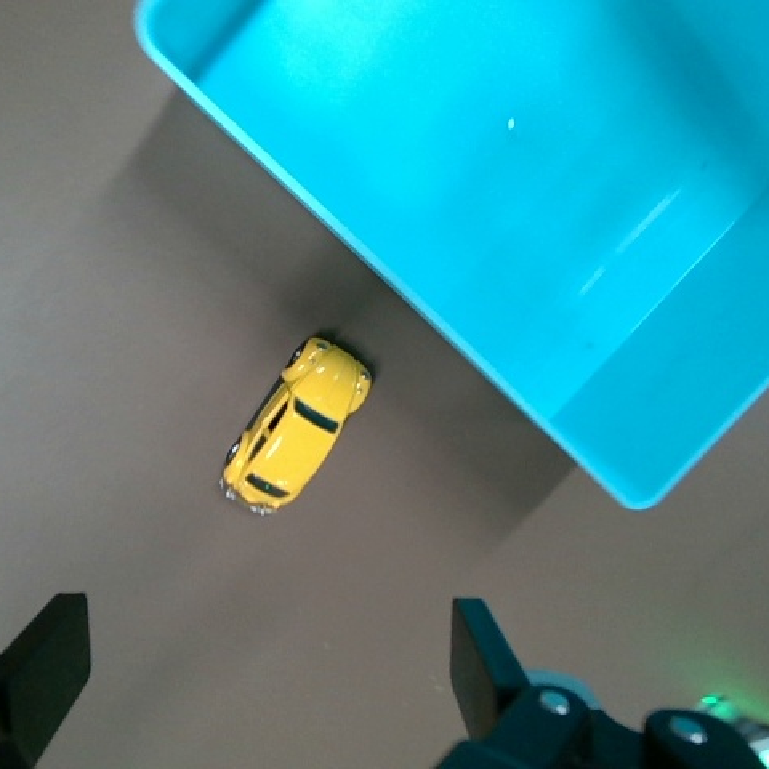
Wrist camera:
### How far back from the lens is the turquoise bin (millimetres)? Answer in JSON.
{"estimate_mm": 366}

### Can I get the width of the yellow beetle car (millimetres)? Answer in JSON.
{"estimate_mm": 49}

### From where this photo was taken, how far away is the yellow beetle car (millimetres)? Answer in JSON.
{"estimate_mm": 342}

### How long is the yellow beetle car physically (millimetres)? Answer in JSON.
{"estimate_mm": 108}

